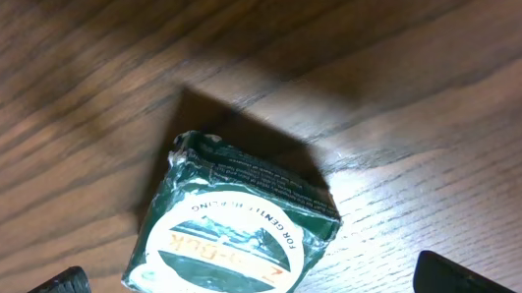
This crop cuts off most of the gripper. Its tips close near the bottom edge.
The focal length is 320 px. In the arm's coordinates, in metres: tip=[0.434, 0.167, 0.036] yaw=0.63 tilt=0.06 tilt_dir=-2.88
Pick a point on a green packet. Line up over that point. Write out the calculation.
Green packet: pixel (241, 225)
Spot straight below the gripper: (246, 253)
Offset right in the picture ≈ -0.002 m
Offset up in the picture ≈ 0.010 m
Picture right, in the arm's axes = (cos(yaw), sin(yaw)) = (cos(0.63), sin(0.63)) = (0.808, 0.589)
Picture up, in the arm's axes = (-sin(yaw), cos(yaw)) = (-0.589, 0.808)
Move = offset right * picture right + offset up * picture up = -0.002 * (0.808, 0.589) + 0.010 * (-0.589, 0.808) = (-0.008, 0.007) m
Target = tip + move = (0.434, 0.167) + (-0.008, 0.007) = (0.426, 0.174) m
Distance to move = sqrt((-0.008)^2 + 0.007^2) = 0.011 m
Lined up before the move (within 0.02 m)? 0.011 < 0.02, so yes
